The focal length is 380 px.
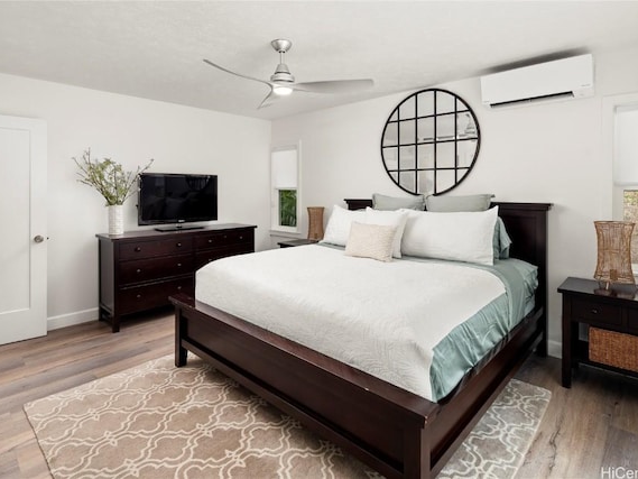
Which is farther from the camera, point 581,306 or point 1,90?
point 1,90

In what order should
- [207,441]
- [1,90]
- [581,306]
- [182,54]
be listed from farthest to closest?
[1,90], [182,54], [581,306], [207,441]

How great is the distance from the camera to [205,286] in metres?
2.88

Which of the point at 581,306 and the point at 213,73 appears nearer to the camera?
the point at 581,306

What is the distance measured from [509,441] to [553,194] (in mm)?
2073

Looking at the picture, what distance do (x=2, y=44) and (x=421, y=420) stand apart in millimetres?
3794

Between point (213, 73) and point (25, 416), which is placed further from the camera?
point (213, 73)

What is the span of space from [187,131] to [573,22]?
413cm

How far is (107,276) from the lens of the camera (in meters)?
4.09

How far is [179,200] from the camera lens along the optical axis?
4678mm

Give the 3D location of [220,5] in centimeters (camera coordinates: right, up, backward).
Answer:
(-58, 139, -227)

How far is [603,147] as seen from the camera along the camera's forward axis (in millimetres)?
2874

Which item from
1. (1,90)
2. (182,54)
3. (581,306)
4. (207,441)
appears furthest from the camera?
(1,90)

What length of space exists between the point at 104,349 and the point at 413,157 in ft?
11.5

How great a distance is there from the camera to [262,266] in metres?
2.80

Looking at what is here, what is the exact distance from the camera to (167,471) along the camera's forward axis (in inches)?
75.3

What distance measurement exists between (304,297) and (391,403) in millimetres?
787

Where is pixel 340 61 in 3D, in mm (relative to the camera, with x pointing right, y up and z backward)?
(179, 1471, -3128)

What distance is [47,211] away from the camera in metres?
3.92

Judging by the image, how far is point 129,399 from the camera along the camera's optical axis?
102 inches

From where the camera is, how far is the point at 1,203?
3.61 m

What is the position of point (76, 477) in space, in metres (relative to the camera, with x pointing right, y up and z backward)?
(-1.18, -1.16, -1.90)

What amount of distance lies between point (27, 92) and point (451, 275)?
4202 millimetres
